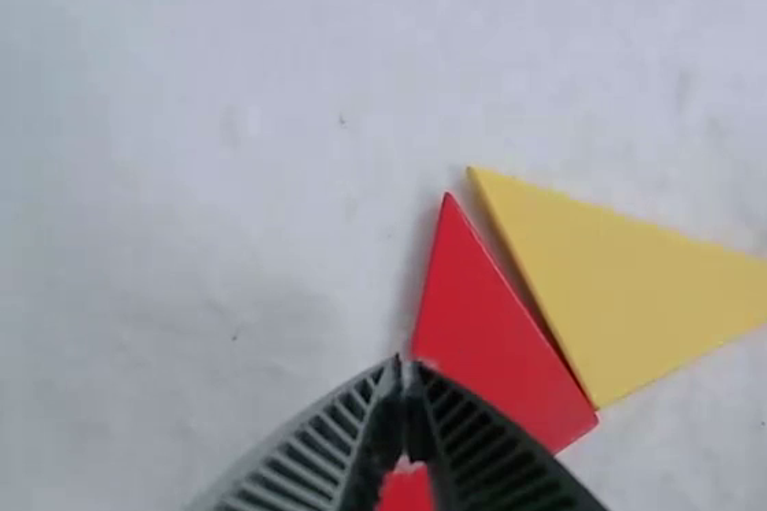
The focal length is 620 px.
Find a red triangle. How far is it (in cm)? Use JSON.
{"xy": [475, 333], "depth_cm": 15.0}
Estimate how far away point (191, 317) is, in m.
0.155
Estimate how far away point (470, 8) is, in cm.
16.5
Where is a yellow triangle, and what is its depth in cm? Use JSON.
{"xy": [637, 296], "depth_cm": 14.9}
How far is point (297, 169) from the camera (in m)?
0.160
